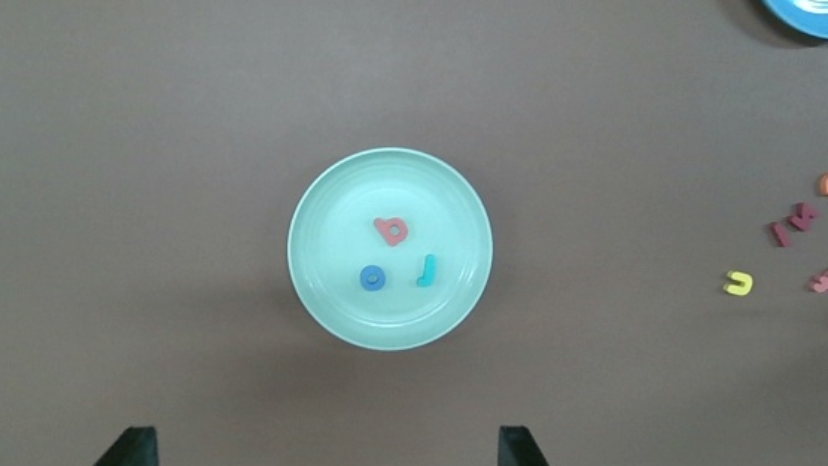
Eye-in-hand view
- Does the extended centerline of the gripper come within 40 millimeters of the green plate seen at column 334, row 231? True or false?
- true
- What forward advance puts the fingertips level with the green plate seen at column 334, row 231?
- Projected onto the approach axis, the distance from the fingertips to the green plate seen at column 334, row 231 comes to 410 millimeters.
